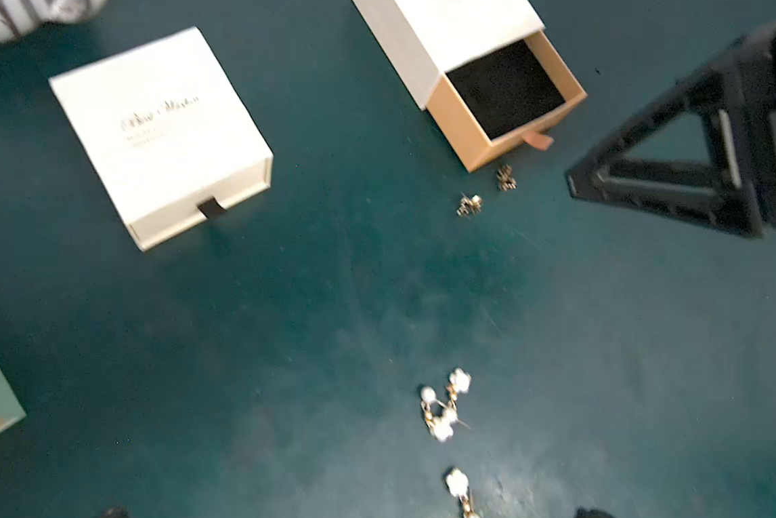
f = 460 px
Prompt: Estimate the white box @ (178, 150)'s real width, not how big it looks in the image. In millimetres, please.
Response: 75

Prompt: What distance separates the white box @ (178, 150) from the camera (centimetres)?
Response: 21.7

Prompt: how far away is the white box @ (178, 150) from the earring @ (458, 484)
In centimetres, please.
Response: 21.5

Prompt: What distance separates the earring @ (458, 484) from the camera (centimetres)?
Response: 24.5

